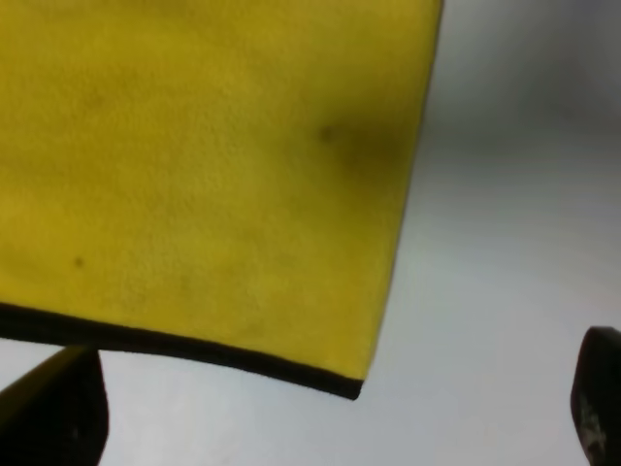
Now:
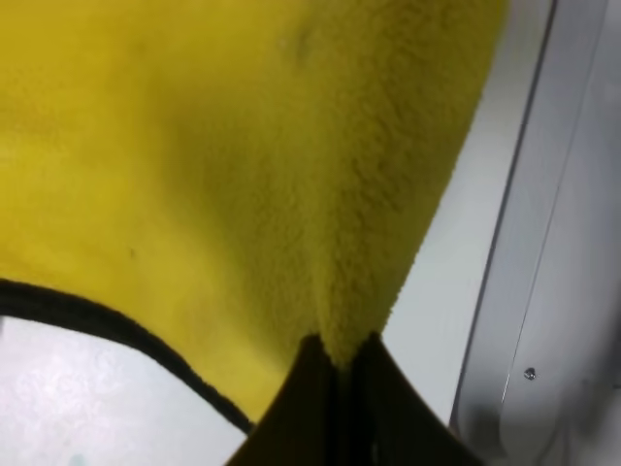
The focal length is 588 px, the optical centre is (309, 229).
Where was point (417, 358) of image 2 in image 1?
[565, 440]
